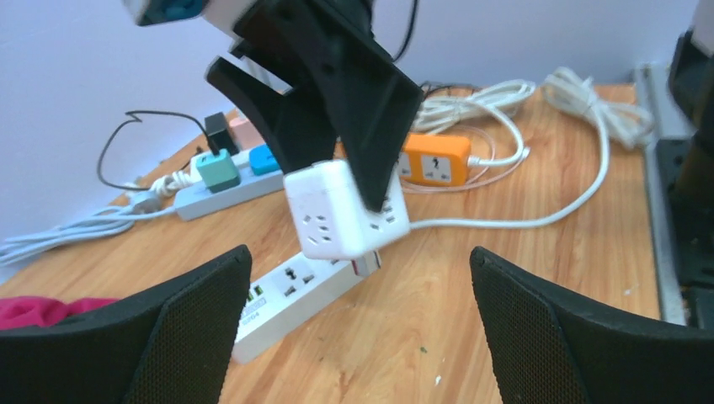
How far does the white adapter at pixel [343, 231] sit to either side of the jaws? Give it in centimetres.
1.1 cm left
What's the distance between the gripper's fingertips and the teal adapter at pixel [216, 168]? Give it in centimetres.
~36.3 cm
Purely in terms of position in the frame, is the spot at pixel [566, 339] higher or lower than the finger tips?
lower
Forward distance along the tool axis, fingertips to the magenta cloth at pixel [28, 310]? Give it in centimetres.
~3.4 cm
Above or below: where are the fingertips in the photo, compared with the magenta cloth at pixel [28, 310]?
above
